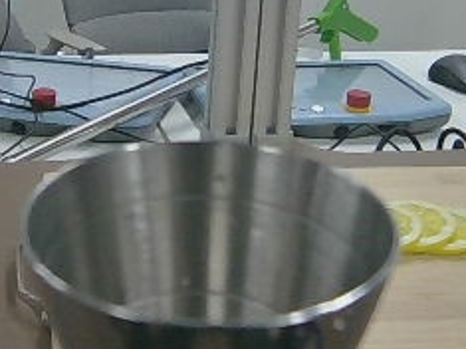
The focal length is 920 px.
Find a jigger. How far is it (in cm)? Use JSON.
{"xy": [209, 278], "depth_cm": 20.5}
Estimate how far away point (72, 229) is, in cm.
19.9
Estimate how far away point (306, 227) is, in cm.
19.7
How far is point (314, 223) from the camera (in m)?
0.20
